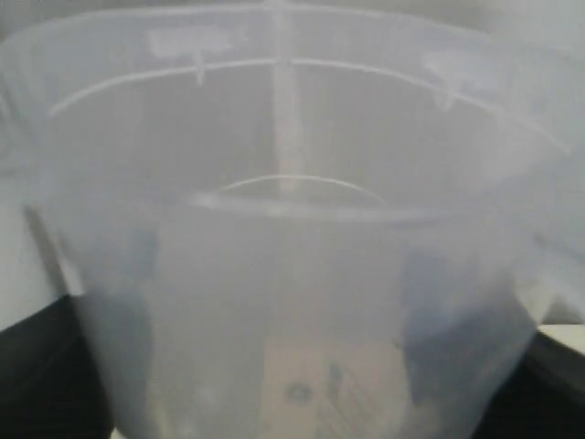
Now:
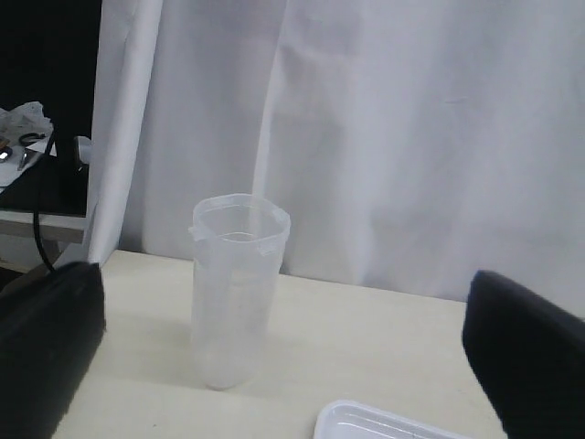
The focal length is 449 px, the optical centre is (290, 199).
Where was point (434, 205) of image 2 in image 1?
out of view
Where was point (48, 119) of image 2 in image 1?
out of view
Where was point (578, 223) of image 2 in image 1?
out of view
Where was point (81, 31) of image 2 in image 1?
out of view
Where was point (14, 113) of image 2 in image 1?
out of view
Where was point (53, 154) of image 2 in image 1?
out of view
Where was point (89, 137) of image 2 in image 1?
out of view
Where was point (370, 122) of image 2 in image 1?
out of view
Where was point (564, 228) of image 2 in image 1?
out of view
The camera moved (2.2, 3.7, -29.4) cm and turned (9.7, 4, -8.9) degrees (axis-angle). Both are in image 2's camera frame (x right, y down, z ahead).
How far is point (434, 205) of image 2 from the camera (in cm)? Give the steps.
In image 1: out of view, so can't triangulate
Depth ≈ 54.3 cm
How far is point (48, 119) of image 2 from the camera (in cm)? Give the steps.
In image 1: out of view, so can't triangulate
Depth ≈ 94.9 cm
